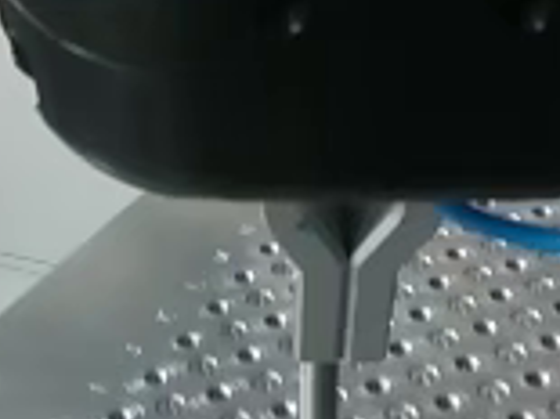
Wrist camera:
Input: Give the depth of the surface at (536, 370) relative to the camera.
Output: ~0.311 meters.
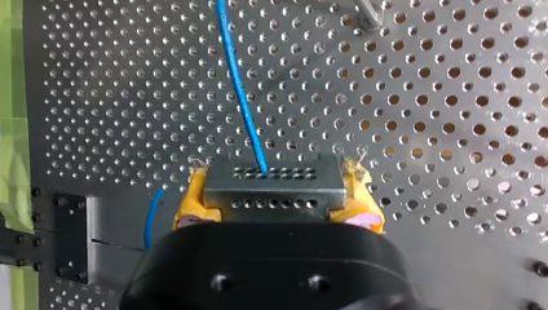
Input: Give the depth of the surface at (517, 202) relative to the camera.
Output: ~0.272 meters.
